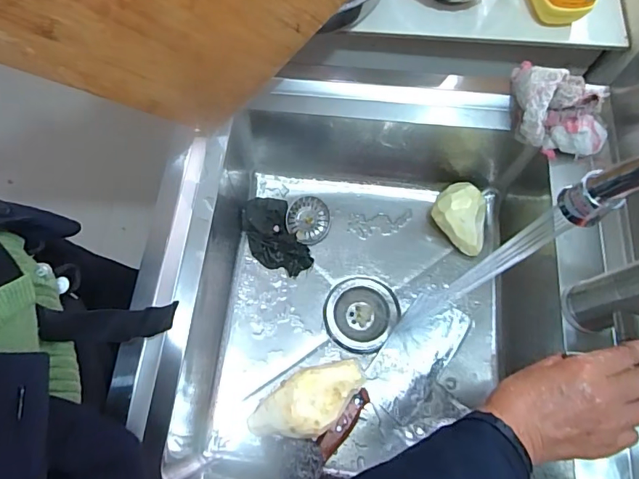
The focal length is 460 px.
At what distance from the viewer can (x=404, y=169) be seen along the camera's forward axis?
0.718m

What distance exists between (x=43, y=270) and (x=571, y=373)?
1.384 feet

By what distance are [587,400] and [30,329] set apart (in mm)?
394

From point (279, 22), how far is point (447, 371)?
51.3cm

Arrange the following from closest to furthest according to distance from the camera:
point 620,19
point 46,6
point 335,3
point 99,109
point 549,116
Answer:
point 46,6
point 335,3
point 549,116
point 620,19
point 99,109

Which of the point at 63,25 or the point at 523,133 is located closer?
the point at 63,25

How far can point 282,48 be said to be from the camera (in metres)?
0.511

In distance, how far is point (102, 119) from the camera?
193.2 centimetres

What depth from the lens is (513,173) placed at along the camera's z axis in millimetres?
712

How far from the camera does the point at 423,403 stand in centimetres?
64.7

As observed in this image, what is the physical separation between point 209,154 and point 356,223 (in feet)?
0.897

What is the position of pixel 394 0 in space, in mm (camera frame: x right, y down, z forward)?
(111, -355, 662)

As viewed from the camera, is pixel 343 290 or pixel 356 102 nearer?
pixel 356 102

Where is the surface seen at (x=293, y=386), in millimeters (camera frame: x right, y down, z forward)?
(-34, 189, 597)

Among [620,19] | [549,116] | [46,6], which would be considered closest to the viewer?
[46,6]

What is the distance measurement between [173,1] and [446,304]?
0.538 m

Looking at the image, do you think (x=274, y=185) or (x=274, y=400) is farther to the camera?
(x=274, y=185)

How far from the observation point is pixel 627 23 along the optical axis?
25.25 inches

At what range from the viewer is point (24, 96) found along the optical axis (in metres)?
1.829

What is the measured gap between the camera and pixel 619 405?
364mm

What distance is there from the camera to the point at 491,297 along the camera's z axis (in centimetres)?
69.8

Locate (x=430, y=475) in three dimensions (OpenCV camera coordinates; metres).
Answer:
(0.076, 0.161, 0.322)

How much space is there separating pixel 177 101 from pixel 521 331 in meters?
0.574
